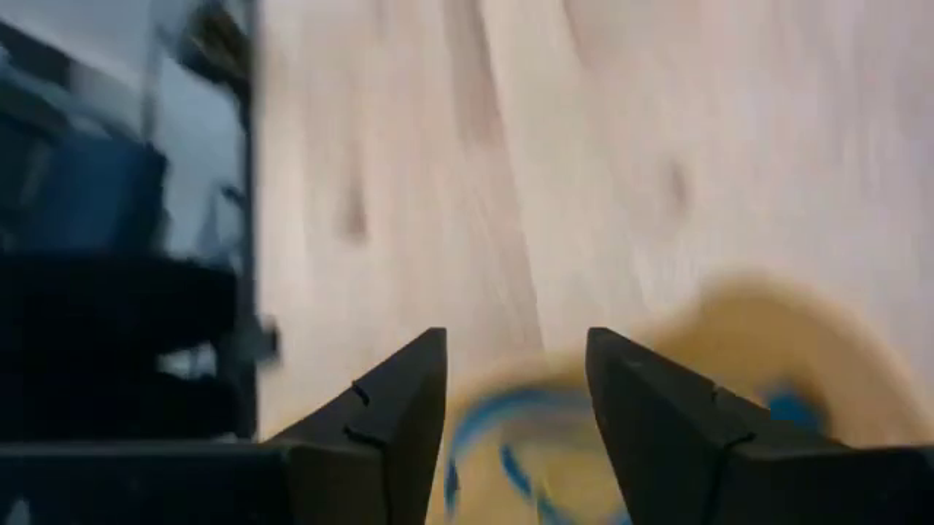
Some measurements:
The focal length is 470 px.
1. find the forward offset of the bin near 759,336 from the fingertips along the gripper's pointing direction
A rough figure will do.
About 6 cm.
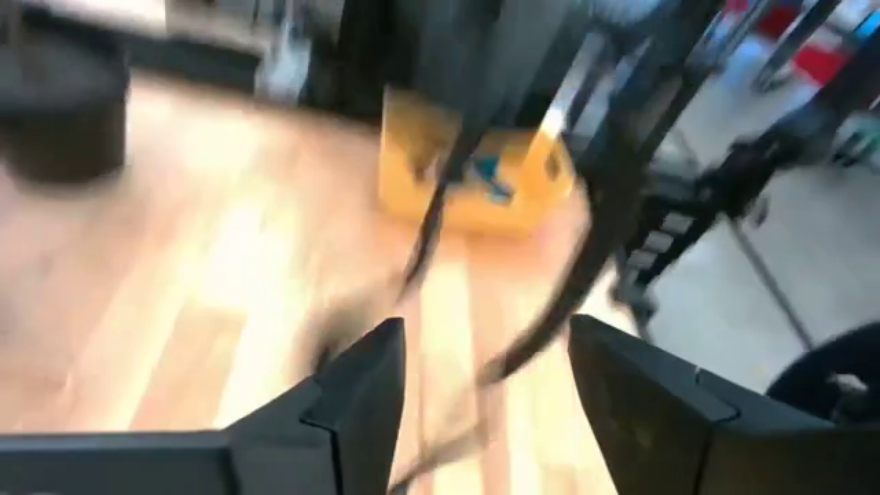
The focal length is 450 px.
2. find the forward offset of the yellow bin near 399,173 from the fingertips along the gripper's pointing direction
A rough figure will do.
About 33 cm.
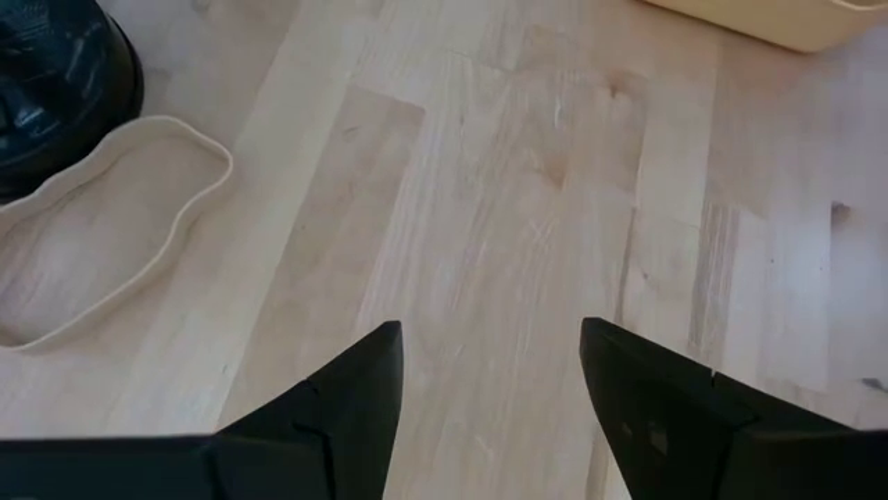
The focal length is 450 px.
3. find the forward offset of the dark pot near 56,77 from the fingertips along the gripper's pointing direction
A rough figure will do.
About 13 cm.
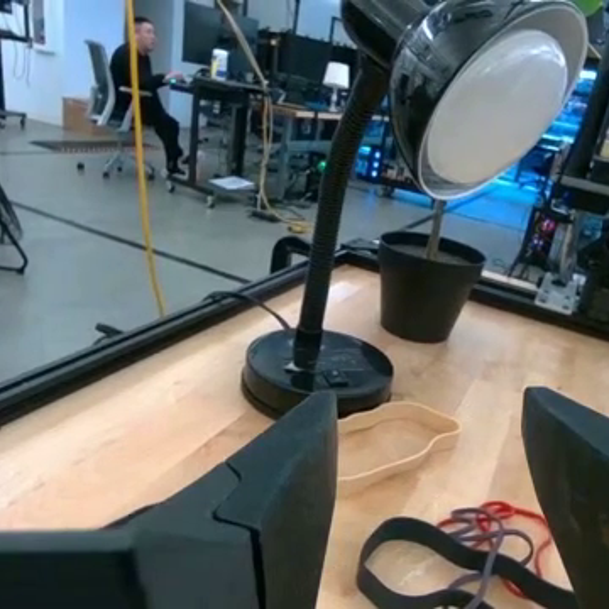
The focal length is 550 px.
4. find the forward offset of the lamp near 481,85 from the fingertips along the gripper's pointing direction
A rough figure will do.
About 21 cm.
